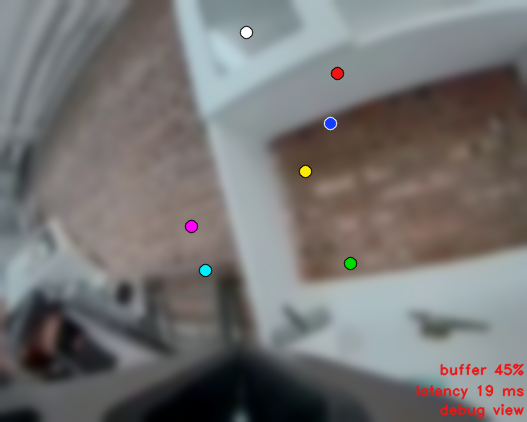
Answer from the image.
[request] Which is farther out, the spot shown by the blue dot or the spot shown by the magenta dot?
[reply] The spot shown by the magenta dot
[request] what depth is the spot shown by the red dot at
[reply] 15.2 inches
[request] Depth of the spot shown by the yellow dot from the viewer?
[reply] 26.8 inches
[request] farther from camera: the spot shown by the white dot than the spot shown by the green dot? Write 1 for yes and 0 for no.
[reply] 0
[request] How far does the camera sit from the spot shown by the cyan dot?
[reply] 34.4 inches
